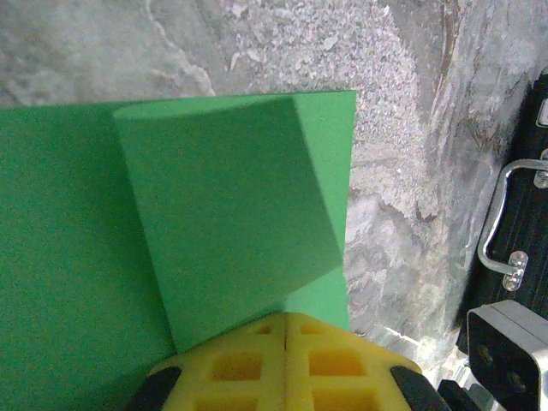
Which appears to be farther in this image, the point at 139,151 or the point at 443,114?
the point at 443,114

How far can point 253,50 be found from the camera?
0.065 metres

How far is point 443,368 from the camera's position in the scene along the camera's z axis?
35.3 cm

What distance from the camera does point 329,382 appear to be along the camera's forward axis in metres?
0.059

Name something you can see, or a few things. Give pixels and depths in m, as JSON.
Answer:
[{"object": "green paper", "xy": [231, 231], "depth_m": 0.069}]

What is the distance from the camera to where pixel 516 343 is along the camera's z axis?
13.8 cm

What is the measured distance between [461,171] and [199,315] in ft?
0.636

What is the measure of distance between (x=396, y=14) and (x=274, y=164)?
0.069m

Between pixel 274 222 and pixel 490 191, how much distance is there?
295 mm

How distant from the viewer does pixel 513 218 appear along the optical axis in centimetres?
30.5

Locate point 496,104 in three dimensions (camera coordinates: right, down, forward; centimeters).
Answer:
(15.4, -7.1, 23.4)

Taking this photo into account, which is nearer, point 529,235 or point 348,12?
point 348,12

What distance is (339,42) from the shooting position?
8.5 centimetres

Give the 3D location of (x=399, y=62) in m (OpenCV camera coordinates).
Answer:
(0.040, -0.048, 0.111)

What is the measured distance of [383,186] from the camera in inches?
4.94

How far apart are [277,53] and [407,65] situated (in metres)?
0.067

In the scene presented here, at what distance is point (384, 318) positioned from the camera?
0.539 ft

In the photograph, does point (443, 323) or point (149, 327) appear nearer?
point (149, 327)
